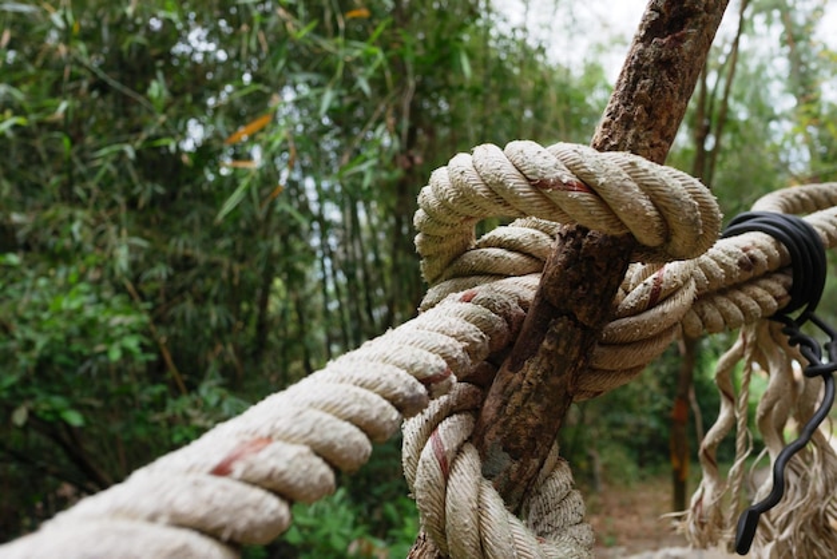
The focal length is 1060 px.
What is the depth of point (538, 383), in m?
0.623
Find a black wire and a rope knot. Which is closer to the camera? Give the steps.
Black wire: at (808, 345), depth: about 83.2 cm
Rope knot: at (562, 199), depth: about 57.9 cm
Comparison: 57.9 < 83.2
Closer: rope knot
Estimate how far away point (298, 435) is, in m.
0.487
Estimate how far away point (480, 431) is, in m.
0.630
